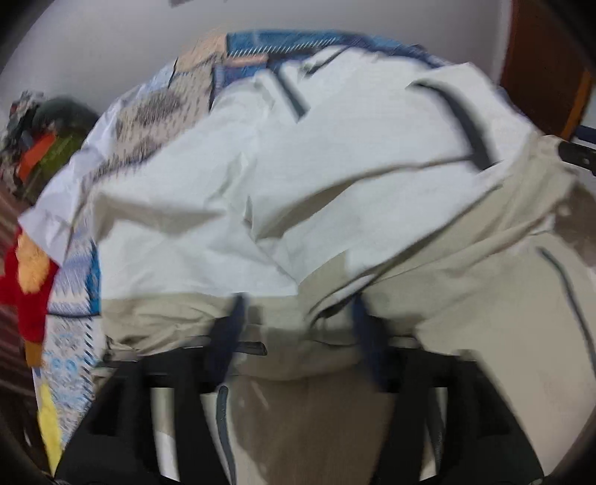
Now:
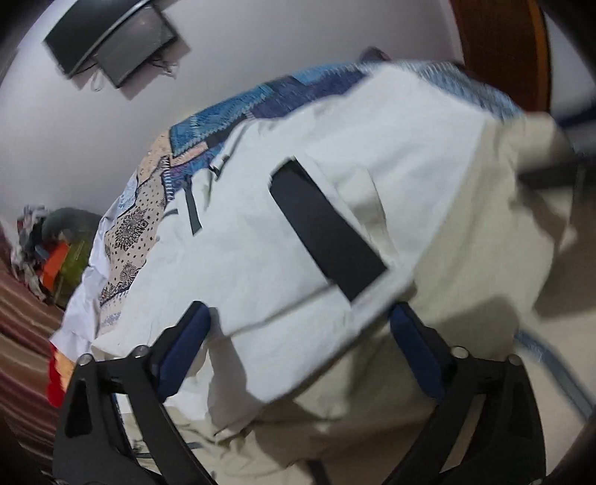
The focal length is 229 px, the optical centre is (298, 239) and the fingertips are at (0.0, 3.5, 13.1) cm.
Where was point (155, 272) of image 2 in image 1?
[216, 130]
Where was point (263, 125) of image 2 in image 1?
[368, 54]
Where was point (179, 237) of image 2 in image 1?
[262, 105]
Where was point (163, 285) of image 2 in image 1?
[234, 139]
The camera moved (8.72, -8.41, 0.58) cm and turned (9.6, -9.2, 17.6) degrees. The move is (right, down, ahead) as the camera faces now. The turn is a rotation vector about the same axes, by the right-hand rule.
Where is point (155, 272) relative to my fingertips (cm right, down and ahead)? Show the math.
Same point in image 1: (216, 130)
Lens distortion: too large to triangulate
Estimated depth ~ 21.2 cm
Right of the camera ~ -15.5 cm
Down from the camera ~ 3.6 cm
From the fingertips = (right, down, depth) - fingertips = (-15.5, 3.6, 21.2) - (0.0, 3.5, 13.1) = (-15.5, 0.1, 8.1) cm
Between the fingers? no
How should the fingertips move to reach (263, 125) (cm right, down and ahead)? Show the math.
Same point in image 1: (368, 54)
Lens distortion: large, but it mostly cancels out here
Corrected for the turn = (368, 54) rotated by (-9.6, 9.2, -17.6) degrees = (348, 88)
Disparity in x = 348 - 263 = 85 px
Pixels from centre = 348 - 298 = 50 px
Depth = (focal length * move right - pixels from centre * move ahead) / disparity = (229 * 8.72 - 50 * 0.58) / 85 = (1996.88 - 29) / 85 = 1967.88 / 85 = 23.2 cm
Right of the camera ~ -3.9 cm
Down from the camera ~ -12.8 cm
From the fingertips = (right, down, depth) - fingertips = (-3.9, -12.8, 23.2) - (0.0, 3.5, 13.1) = (-3.9, -16.3, 10.1) cm
Between the fingers? no
